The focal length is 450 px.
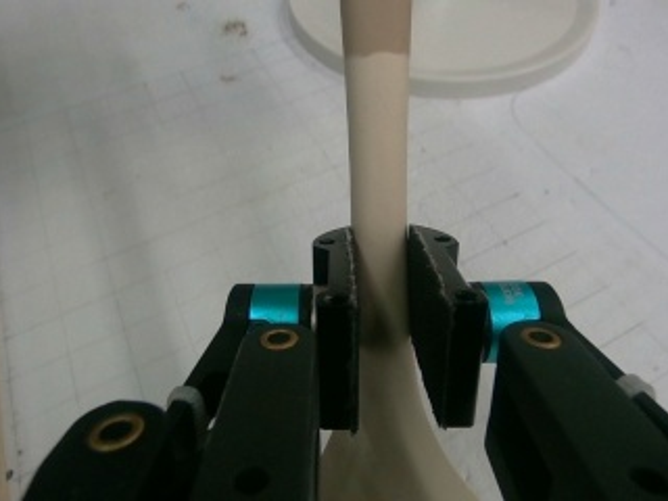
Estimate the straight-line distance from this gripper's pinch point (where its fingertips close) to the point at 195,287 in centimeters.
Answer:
11.2

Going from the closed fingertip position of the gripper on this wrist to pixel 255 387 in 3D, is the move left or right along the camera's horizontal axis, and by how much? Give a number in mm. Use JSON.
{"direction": "left", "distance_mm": 19}

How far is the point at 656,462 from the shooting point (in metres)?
0.05

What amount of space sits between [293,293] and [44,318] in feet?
0.53

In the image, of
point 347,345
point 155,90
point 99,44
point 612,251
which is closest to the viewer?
point 347,345

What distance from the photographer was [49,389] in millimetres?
177

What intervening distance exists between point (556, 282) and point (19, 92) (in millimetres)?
325

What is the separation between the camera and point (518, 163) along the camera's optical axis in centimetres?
23.2

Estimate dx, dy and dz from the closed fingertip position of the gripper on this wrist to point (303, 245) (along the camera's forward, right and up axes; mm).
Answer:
(97, -23, 11)

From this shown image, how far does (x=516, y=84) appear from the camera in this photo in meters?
0.26

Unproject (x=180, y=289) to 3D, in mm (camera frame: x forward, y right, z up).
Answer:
(199, -68, -17)

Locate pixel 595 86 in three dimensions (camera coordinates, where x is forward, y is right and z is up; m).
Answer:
(0.263, 0.153, 0.096)

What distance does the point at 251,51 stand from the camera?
29.5 centimetres

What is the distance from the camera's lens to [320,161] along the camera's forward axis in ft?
0.78

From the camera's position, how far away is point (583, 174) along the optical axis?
22.6 centimetres

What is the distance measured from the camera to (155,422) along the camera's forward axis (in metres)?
0.06

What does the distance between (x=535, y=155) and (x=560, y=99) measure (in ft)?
0.17

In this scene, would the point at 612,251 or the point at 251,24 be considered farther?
the point at 251,24

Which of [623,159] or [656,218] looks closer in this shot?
[656,218]

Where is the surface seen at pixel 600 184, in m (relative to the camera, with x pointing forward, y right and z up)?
(0.223, 0.131, 0.032)

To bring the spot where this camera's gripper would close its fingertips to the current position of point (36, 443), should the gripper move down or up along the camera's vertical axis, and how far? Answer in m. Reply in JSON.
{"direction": "down", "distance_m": 0.063}

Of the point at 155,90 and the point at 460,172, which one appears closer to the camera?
the point at 460,172

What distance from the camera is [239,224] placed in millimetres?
218

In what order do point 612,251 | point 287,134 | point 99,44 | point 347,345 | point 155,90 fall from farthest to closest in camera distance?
point 99,44
point 155,90
point 287,134
point 612,251
point 347,345

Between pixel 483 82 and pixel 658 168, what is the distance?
0.326ft

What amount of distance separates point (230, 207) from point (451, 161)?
0.12 metres

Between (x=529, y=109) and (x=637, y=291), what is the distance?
11.7 cm
